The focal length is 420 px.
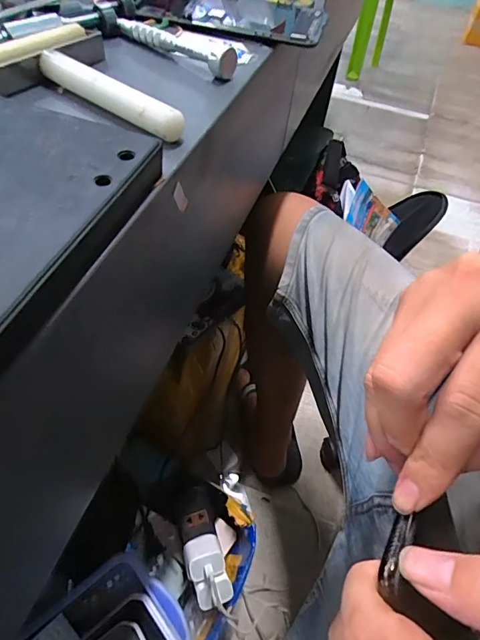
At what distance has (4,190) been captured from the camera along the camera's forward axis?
0.157 metres

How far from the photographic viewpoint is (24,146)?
178mm

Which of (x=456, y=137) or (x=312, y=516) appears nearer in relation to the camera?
(x=312, y=516)

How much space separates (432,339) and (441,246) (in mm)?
1240

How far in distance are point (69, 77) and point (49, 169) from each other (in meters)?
0.097

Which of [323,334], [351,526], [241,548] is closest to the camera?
[351,526]

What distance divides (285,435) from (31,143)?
69.2 centimetres

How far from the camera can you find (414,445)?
179 millimetres

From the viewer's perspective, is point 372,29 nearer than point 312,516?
No

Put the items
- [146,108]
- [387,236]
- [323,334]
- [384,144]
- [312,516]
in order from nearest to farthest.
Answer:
[146,108], [323,334], [312,516], [387,236], [384,144]

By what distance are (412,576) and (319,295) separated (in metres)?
0.347

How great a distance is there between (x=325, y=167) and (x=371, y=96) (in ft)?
4.443

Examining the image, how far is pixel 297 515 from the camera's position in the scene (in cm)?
77.5

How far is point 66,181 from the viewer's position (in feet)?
0.542

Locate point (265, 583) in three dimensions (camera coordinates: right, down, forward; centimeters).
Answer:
(4.4, 44.9, 71.1)

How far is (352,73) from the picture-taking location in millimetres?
1929

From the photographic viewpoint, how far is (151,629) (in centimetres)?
45.0

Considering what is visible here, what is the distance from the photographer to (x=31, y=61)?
9.22 inches

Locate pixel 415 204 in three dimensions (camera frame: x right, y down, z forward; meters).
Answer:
(0.428, -0.283, 1.020)

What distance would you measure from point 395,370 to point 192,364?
518 mm

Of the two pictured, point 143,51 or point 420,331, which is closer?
point 420,331

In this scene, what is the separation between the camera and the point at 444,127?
5.612ft

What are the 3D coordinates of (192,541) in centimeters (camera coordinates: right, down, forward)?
(-6.1, 28.4, 53.5)
